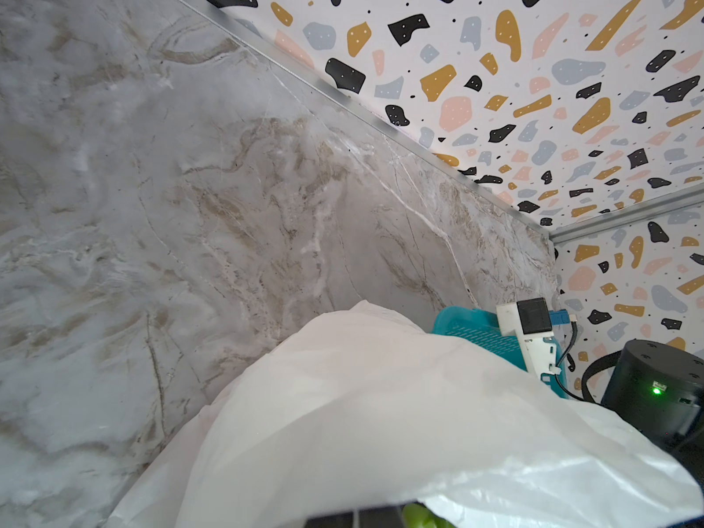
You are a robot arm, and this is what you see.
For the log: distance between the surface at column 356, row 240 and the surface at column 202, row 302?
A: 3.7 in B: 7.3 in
B
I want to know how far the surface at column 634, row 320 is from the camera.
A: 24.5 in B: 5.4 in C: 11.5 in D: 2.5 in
A
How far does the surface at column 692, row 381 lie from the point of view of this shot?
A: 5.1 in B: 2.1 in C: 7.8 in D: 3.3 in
C
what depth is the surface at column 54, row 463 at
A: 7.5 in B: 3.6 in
A
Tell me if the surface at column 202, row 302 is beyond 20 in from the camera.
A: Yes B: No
B
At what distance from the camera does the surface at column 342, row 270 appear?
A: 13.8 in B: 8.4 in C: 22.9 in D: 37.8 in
A
